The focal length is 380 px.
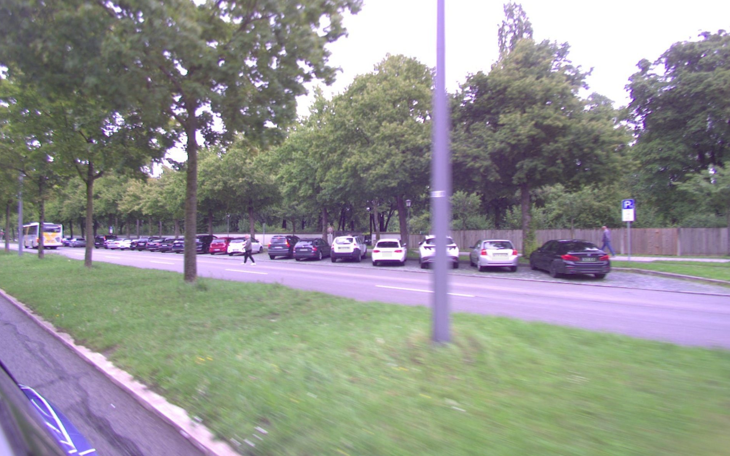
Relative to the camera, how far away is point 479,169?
758 inches

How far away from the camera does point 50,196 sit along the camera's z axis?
19065 millimetres

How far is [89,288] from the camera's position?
8.90 m

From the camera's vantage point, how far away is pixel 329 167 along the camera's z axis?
25.7 m

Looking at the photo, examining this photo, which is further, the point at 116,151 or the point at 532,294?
the point at 116,151

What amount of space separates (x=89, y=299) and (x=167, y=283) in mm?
2594

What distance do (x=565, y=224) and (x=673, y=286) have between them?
19155 millimetres

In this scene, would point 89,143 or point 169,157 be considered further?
point 89,143

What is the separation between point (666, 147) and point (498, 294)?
2723 centimetres

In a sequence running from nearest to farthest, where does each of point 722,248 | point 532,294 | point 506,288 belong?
point 532,294, point 506,288, point 722,248

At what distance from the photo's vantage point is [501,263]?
1688cm

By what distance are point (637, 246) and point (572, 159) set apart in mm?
13641

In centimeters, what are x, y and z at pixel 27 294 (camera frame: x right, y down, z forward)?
(-767, 146, 863)

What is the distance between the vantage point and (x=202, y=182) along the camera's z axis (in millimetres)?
34994

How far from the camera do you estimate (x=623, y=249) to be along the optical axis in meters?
27.1

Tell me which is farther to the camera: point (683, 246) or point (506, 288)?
point (683, 246)

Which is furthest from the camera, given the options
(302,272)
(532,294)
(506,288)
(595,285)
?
(302,272)

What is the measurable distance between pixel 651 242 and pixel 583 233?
4082 millimetres

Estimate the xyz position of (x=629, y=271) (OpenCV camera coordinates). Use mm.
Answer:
(11369, 1825, 16628)

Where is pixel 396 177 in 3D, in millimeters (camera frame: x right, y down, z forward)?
(1712, -2632, 20792)

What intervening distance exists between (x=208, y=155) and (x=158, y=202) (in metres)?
13.6

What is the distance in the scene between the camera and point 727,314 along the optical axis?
746 centimetres

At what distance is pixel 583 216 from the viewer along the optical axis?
29.0m
